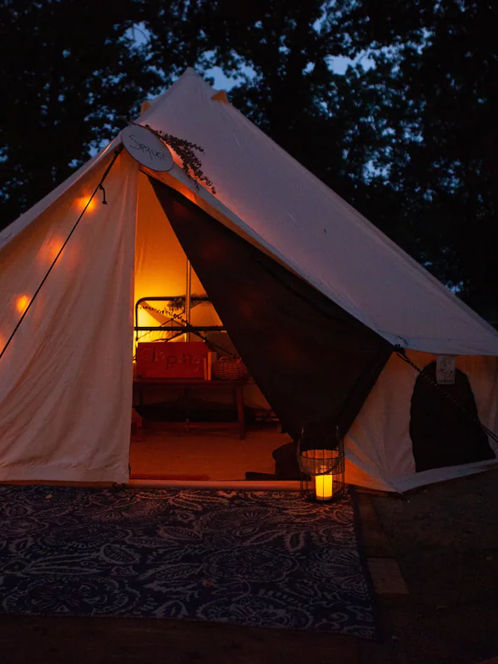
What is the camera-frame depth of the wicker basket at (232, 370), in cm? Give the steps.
Opposite edges: (212, 370), (247, 371)
Actual span across the view ≈ 32.8 cm
Span in pixels = √((247 − 212)² + (371 − 370)²) = 35 px
Focal length ≈ 740 px
Depth = focal length × actual span / span in pixels = 740 × 32.8 / 35 = 693.5 cm
